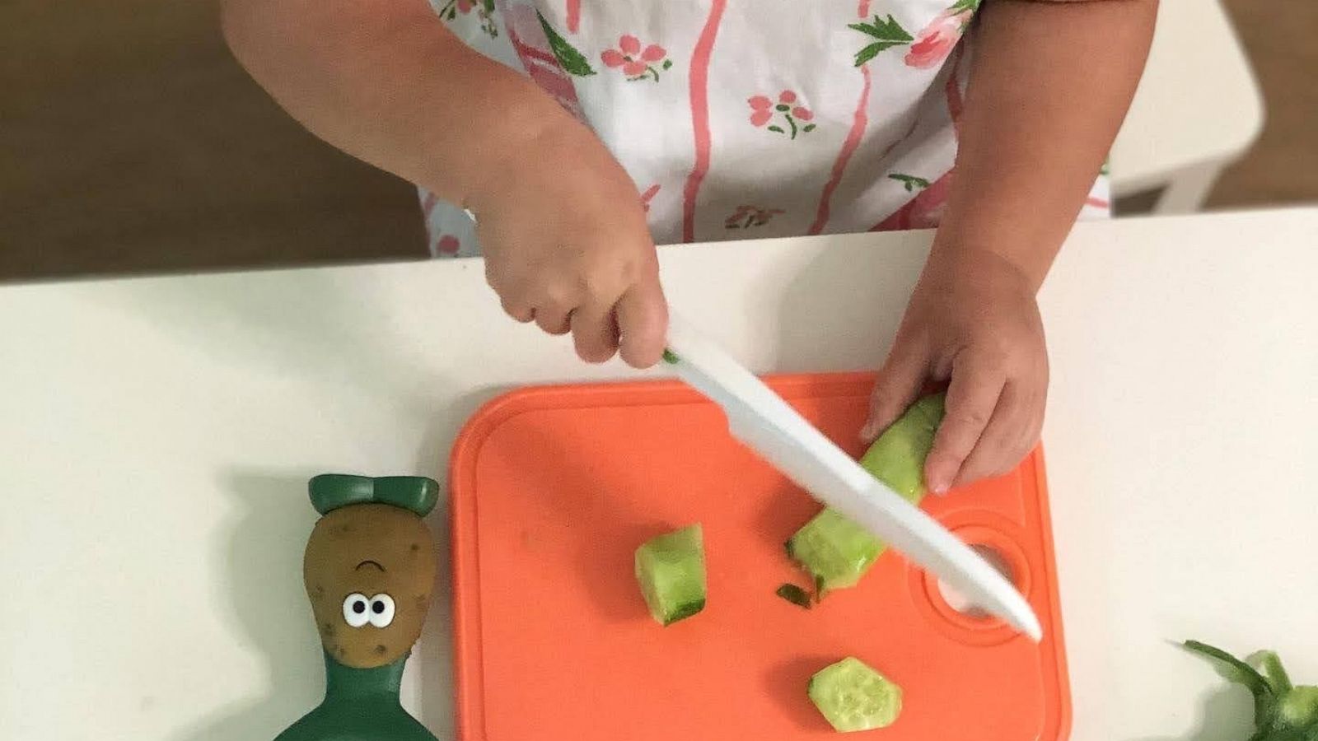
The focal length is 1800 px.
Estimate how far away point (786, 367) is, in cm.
69.8
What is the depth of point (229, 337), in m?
0.69
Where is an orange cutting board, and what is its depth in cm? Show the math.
Pixel: (745, 638)
Endpoints: (455, 538), (1061, 638)
Span in the image = √((1061 − 455)² + (638 − 538)²) = 614 px
Real span ≈ 22.3 cm
Distance = focal length × real span ÷ span in the image = 1800 × 22.3 ÷ 614 = 65.4 cm
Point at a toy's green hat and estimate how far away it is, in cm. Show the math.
Pixel: (373, 492)
Endpoints: (309, 487), (438, 493)
Span in the image = √((438 − 309)² + (493 − 487)²) = 129 px
Real span ≈ 4.6 cm
Distance = focal length × real span ÷ span in the image = 1800 × 4.6 ÷ 129 = 64.2 cm
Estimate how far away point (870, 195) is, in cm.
83.8
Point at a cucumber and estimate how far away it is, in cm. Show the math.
Pixel: (890, 466)
Endpoints: (816, 587), (942, 394)
Span in the image = √((942 − 816)² + (587 − 394)²) = 230 px
Real span ≈ 8.3 cm
Distance = focal length × real span ÷ span in the image = 1800 × 8.3 ÷ 230 = 65.0 cm
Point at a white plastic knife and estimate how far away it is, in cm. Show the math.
Pixel: (838, 475)
Endpoints: (670, 343), (1041, 636)
Span in the image = √((1041 − 670)² + (636 − 343)²) = 473 px
Real span ≈ 15.7 cm
Distance = focal length × real span ÷ span in the image = 1800 × 15.7 ÷ 473 = 59.7 cm
